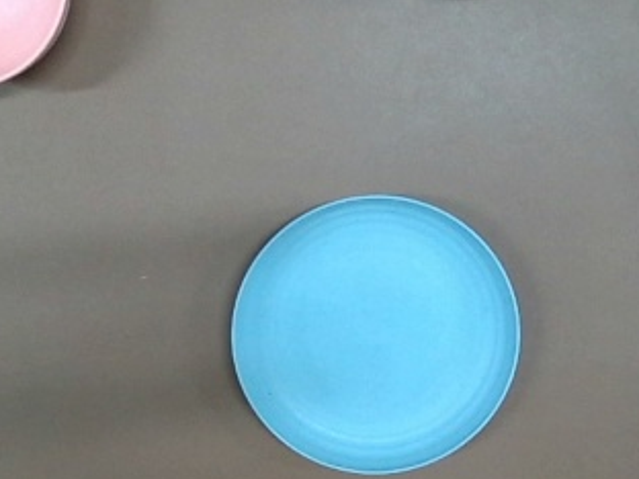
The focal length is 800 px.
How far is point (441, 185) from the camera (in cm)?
55.2
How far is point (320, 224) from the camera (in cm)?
55.2
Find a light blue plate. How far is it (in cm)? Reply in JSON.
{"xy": [377, 334], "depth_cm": 57.3}
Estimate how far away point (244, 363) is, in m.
0.562
